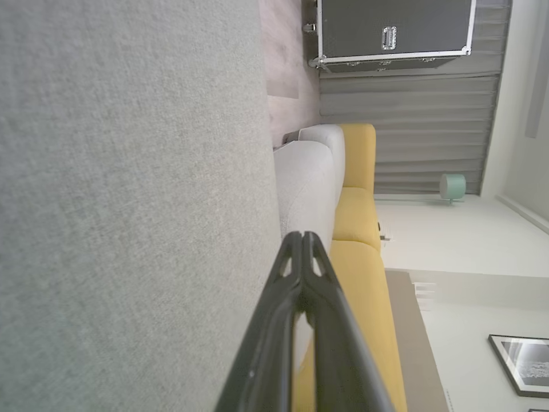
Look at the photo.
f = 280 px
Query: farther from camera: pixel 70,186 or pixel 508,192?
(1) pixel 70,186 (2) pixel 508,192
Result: 2
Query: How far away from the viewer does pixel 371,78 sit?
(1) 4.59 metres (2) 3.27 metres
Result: 2
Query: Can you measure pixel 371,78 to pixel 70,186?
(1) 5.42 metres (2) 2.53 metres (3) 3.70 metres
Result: 3
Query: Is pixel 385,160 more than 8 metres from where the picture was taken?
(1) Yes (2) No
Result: 2
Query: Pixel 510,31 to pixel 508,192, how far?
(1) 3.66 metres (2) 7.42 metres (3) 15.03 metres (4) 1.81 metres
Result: 4
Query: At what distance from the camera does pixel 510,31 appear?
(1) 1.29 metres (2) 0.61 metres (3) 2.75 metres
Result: 3
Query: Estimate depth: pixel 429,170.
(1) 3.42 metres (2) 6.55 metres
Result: 1
